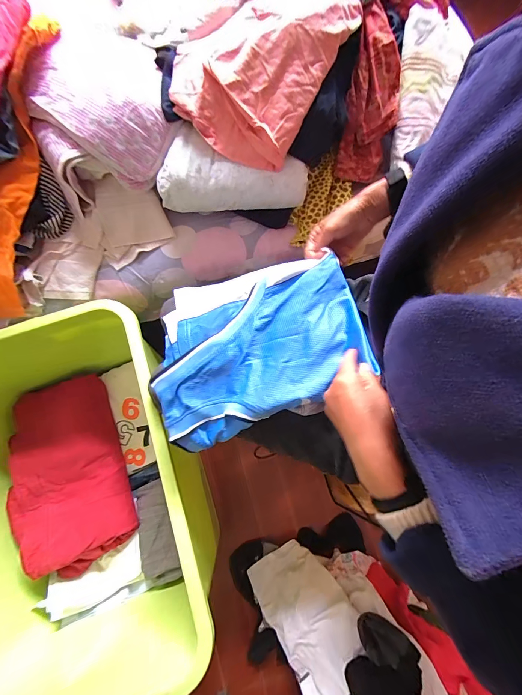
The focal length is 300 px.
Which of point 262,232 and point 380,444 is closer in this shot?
point 380,444

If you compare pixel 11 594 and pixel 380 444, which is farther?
pixel 11 594

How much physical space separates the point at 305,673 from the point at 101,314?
2.797 feet

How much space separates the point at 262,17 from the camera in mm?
447

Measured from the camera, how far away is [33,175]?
517mm

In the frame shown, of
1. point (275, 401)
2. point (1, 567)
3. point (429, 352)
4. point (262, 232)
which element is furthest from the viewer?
point (1, 567)

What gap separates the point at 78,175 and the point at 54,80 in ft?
0.421

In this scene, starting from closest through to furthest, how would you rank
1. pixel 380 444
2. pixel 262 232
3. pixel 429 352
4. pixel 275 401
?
1. pixel 429 352
2. pixel 380 444
3. pixel 275 401
4. pixel 262 232

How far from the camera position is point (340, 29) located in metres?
0.431

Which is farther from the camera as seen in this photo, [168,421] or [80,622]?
[80,622]

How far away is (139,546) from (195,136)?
2.885 feet

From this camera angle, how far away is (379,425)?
28.2cm

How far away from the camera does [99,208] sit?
21.95 inches

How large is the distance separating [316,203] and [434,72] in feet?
0.956

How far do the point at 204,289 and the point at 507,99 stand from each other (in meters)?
0.406

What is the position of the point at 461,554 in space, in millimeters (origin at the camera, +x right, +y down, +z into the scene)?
(74, 76, 108)

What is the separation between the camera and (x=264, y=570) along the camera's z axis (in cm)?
75.4

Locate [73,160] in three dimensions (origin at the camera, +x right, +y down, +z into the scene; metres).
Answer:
(-0.302, -0.301, 0.483)

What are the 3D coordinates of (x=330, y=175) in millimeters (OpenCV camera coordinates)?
(134, -330, 569)

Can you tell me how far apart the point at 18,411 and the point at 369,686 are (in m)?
0.941

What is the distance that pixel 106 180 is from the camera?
0.545 meters

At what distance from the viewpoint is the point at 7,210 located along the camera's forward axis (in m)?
0.508

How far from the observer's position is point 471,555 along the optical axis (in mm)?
106
